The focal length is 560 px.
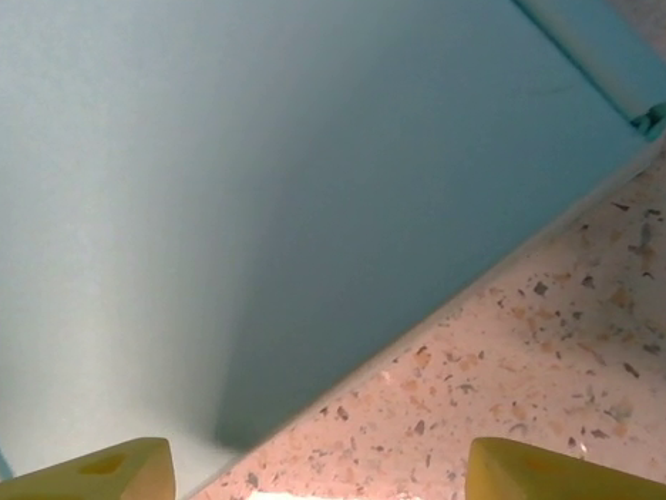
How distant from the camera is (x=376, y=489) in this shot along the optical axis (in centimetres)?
13.3

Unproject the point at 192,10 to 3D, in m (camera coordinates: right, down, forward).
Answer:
(-0.023, -0.039, 0.089)

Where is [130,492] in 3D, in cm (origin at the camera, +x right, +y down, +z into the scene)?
(-2.7, 3.2, 7.2)

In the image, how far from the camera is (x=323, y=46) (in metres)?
0.08

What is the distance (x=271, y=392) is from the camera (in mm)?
91

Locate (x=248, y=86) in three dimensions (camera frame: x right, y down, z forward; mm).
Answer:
(-13, -25, 86)

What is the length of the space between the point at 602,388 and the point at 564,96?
6.7 cm

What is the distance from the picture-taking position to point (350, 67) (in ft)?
0.26

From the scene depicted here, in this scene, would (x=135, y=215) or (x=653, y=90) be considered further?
(x=135, y=215)

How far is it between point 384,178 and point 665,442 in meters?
0.08

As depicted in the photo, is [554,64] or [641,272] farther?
[641,272]

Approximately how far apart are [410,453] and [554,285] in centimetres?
5.0

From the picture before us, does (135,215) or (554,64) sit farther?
(135,215)

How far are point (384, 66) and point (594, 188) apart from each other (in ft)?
0.10

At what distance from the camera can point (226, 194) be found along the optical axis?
0.09 meters

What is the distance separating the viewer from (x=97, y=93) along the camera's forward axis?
0.10m

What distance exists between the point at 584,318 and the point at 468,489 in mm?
41

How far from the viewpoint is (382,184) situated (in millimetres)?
80

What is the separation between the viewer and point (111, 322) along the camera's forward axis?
0.343 feet

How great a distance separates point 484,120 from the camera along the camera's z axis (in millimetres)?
73
